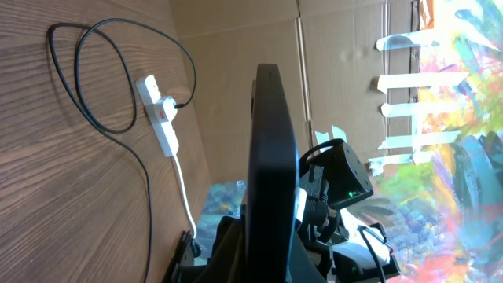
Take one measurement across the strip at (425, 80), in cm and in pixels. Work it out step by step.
Physical span: about 33.8 cm
Edge pixels: (377, 84), (465, 77)
Span in the image = sqrt((465 - 377)^2 + (84 - 77)^2) = 88 px
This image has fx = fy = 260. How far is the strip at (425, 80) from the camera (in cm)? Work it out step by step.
Distance = focal length * physical span / span in the image = 260 * 33.8 / 88 = 99.9 cm
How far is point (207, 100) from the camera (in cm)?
99.9
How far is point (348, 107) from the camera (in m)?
1.005
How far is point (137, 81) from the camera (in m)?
0.561
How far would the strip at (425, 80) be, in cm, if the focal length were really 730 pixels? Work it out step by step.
Distance = focal length * physical span / span in the image = 730 * 33.8 / 88 = 280.4 cm
